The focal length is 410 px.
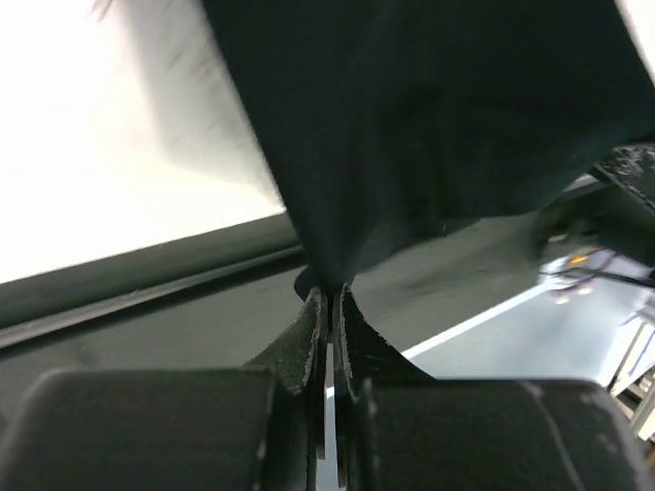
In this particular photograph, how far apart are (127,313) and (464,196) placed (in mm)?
199

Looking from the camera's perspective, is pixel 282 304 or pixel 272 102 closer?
pixel 272 102

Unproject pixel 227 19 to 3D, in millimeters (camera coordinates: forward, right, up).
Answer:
(162, -39, 89)

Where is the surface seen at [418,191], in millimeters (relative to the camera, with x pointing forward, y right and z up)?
(245, 55, 32)

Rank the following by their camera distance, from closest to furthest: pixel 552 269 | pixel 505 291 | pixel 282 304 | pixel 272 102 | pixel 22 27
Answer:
pixel 22 27, pixel 272 102, pixel 282 304, pixel 505 291, pixel 552 269

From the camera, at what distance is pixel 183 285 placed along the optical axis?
0.21 m

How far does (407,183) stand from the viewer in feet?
0.79

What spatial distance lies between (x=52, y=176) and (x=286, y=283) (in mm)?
128

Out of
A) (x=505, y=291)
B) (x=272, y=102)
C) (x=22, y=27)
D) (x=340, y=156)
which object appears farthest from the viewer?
(x=505, y=291)

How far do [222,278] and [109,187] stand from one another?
74mm

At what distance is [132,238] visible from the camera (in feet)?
0.61

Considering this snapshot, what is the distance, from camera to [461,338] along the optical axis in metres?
0.39

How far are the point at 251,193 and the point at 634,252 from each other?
353 millimetres

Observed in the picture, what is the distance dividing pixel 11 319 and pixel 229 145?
0.12m

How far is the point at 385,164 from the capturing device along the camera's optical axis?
22.7 centimetres

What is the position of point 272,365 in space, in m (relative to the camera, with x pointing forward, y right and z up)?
(0.080, -0.011, -0.023)

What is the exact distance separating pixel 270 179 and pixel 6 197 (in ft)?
0.35

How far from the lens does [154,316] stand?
0.684ft

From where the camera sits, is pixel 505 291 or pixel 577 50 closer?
pixel 577 50

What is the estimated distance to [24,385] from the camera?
18.8 cm

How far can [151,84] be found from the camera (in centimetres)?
16.3

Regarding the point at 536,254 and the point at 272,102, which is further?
the point at 536,254

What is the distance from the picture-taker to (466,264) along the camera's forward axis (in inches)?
13.16
